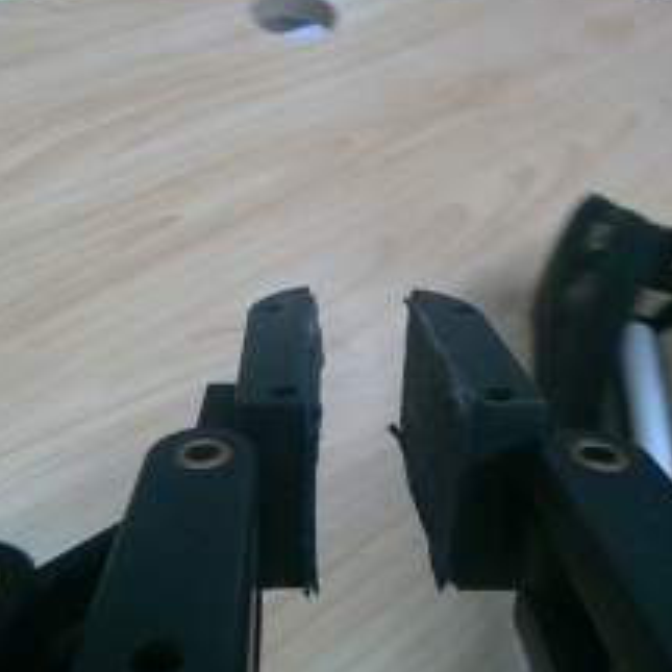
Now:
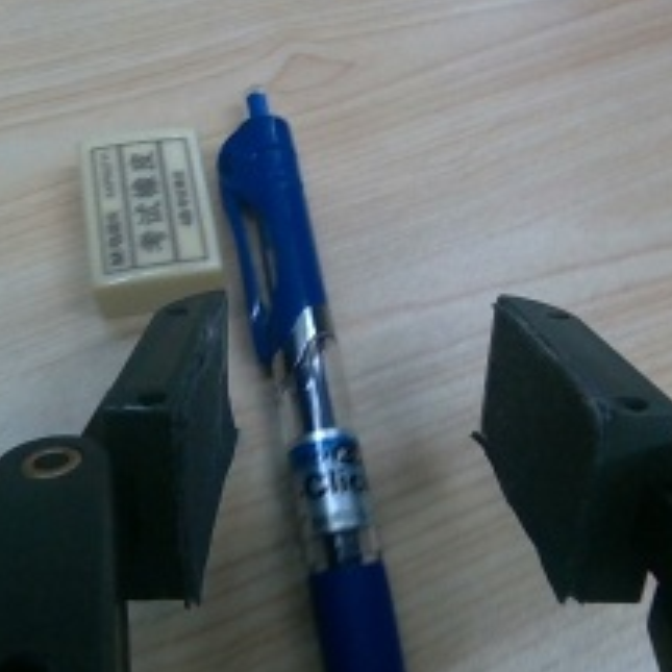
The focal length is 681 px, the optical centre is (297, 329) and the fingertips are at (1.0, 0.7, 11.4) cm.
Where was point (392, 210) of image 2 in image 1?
out of view
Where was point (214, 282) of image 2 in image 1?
out of view
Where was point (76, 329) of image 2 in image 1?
out of view
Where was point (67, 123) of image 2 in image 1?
out of view
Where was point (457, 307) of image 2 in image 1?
[15, 455]
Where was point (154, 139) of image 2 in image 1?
out of view
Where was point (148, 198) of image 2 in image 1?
out of view
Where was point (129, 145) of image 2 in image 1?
out of view
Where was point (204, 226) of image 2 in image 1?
out of view
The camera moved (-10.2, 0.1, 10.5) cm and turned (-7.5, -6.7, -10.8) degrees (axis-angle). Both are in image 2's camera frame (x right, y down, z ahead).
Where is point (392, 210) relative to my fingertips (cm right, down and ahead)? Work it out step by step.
Match in image 1: out of view, so can't triangulate
Depth ≈ 14.0 cm
Right of the camera = (x − centre x) × depth ÷ focal length = (392 − 297) × 14.0 ÷ 681 = 2.0 cm
Down from the camera = (y − centre y) × depth ÷ focal length = (210 − 329) × 14.0 ÷ 681 = -2.4 cm
Offset = (right, down, depth) − fingertips = (2.0, -2.4, 14.0) − (1.0, 0.7, 11.4) = (1.0, -3.1, 2.6) cm
Would closing now pinch that exact spot? no
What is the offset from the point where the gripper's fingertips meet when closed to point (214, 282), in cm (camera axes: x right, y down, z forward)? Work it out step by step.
Match in image 1: out of view, so can't triangulate
Depth ≈ 11.9 cm
Right of the camera = (x − centre x) × depth ÷ focal length = (214 − 297) × 11.9 ÷ 681 = -1.5 cm
Down from the camera = (y − centre y) × depth ÷ focal length = (282 − 329) × 11.9 ÷ 681 = -0.8 cm
Offset = (right, down, depth) − fingertips = (-1.5, -0.8, 11.9) − (1.0, 0.7, 11.4) = (-2.5, -1.5, 0.5) cm
Would closing now pinch that exact spot? maybe
